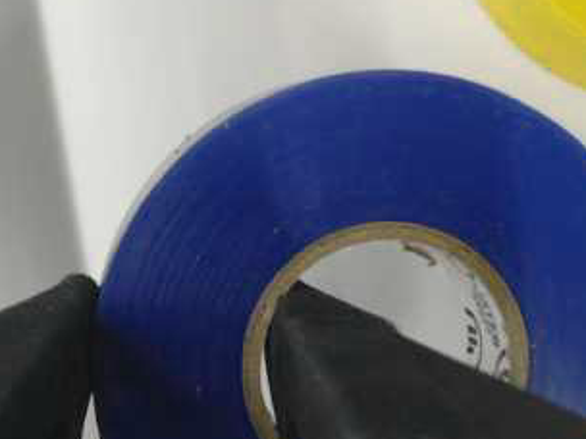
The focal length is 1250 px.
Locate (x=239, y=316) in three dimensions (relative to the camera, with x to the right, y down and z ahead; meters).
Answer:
(-0.006, 0.011, 0.142)

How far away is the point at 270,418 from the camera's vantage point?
0.468ft

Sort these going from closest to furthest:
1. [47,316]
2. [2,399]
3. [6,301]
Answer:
1. [2,399]
2. [47,316]
3. [6,301]

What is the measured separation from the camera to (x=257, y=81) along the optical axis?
0.222 m

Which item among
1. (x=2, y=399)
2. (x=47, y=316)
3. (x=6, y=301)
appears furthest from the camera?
(x=6, y=301)

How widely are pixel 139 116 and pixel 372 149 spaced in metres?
0.083

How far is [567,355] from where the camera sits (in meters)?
0.148

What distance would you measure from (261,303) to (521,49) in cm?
10.5

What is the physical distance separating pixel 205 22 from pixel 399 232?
89 mm

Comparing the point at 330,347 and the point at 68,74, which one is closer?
the point at 330,347

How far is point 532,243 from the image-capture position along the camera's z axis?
0.484 feet

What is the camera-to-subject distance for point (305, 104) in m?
0.143

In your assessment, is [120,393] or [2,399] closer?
[2,399]

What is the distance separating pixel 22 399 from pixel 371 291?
0.311ft

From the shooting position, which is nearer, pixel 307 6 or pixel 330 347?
pixel 330 347

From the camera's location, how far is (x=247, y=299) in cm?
14.2

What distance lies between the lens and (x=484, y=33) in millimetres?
231

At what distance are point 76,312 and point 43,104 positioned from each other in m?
0.087

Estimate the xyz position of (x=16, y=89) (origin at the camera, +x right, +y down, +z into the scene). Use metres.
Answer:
(-0.048, -0.023, 0.216)

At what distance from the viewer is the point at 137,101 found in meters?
0.219

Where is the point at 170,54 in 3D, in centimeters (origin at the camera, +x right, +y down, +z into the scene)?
(-2.2, -2.9, 22.1)

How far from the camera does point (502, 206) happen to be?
14.7 cm

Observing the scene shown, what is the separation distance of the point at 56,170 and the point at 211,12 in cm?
3.9
